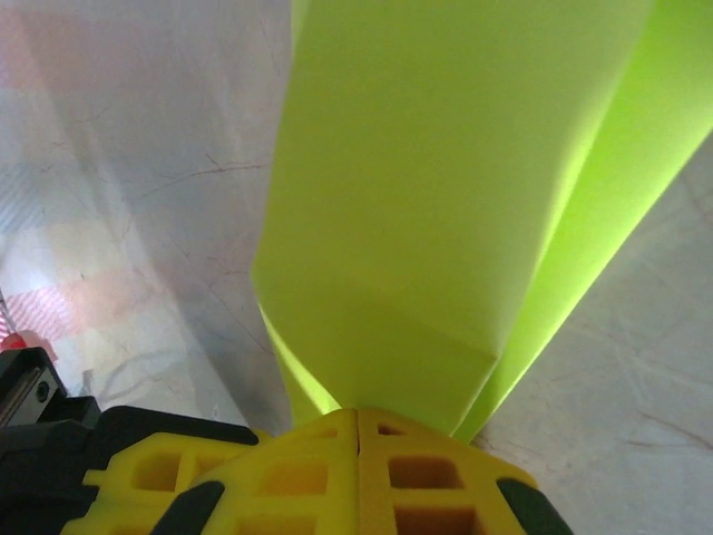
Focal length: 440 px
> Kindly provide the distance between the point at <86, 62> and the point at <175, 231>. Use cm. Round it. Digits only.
8
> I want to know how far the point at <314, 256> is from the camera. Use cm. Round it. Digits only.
9
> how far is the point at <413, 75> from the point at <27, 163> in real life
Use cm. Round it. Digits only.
29
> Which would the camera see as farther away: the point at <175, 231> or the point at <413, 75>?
point at <175, 231>
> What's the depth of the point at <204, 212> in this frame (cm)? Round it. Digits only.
13
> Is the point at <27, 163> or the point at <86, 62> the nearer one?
point at <86, 62>
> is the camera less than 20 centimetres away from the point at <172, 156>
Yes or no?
Yes
